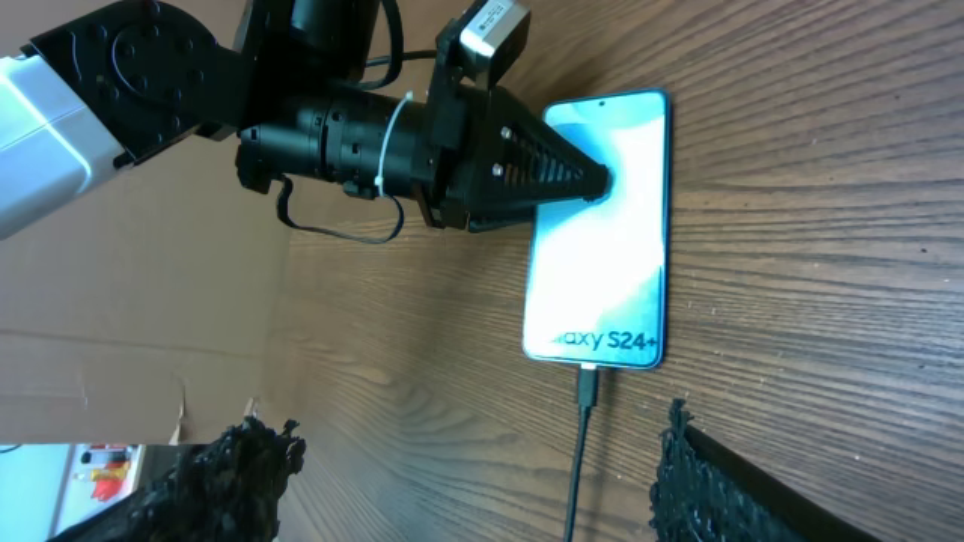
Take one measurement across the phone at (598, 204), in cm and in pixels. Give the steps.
True size: about 16.3 cm
Opposite edges: (593, 362), (602, 97)
Size in the image = sqrt((602 - 593)^2 + (362 - 97)^2) = 265 px
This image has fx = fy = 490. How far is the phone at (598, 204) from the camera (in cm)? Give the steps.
Depth = focal length * true size / size in the image = 490 * 16.3 / 265 = 30.1 cm
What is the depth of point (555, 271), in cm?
30.3
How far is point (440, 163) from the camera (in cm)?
24.6
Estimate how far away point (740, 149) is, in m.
0.244
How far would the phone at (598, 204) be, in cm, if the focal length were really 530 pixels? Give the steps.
Depth = focal length * true size / size in the image = 530 * 16.3 / 265 = 32.6 cm
